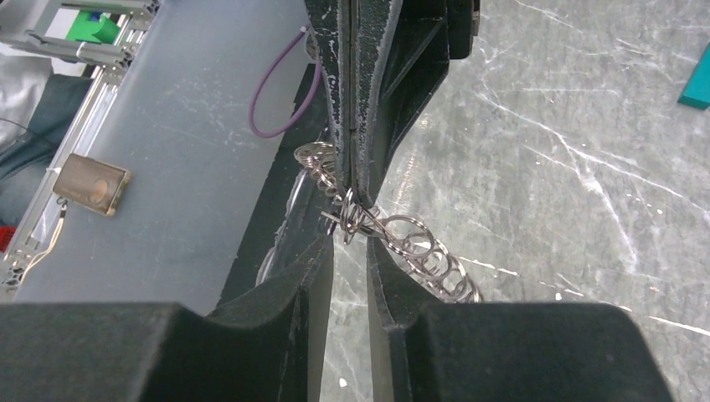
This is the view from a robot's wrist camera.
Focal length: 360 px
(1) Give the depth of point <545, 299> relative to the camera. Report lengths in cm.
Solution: 36.4 cm
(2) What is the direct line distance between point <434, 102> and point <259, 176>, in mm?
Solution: 256 mm
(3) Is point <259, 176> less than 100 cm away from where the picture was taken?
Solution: Yes
